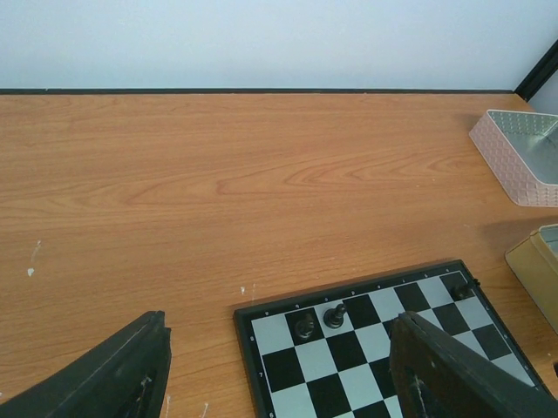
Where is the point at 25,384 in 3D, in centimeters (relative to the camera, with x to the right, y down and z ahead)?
(-20.2, 14.1, 27.3)

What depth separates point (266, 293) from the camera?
0.36m

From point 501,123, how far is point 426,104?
13.1 cm

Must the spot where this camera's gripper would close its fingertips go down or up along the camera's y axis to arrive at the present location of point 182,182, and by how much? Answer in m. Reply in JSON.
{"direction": "up", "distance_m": 0.069}

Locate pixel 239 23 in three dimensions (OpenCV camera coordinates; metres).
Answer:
(-0.056, -0.282, 0.514)

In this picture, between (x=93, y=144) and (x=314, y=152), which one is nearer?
(x=93, y=144)

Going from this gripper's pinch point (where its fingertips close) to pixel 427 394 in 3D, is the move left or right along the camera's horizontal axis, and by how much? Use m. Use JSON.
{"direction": "right", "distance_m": 0.034}

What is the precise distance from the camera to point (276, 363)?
0.987 feet

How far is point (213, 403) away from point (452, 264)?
30.5 cm

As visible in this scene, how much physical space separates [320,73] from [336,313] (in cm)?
46.7

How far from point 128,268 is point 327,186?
0.27 meters

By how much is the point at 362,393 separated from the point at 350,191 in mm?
256

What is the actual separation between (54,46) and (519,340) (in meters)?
0.70

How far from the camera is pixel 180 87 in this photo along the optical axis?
1.880ft

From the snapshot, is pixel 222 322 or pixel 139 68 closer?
pixel 222 322

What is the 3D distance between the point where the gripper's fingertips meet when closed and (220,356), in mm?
244

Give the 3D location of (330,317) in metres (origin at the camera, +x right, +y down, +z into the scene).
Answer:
(0.051, 0.103, 0.326)

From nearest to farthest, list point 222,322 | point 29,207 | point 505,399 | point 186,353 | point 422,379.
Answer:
point 505,399 → point 422,379 → point 186,353 → point 222,322 → point 29,207

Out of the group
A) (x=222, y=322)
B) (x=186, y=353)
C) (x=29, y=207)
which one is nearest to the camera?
(x=186, y=353)

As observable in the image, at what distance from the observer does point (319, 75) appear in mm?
628

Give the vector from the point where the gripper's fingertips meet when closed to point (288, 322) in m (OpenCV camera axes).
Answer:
(0.010, 0.073, 0.230)

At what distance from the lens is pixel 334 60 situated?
610mm

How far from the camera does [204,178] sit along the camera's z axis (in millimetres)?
438

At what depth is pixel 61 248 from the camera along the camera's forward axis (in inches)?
13.66

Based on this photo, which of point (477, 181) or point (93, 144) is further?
point (477, 181)

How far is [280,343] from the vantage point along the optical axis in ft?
1.02

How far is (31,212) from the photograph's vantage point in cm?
36.6
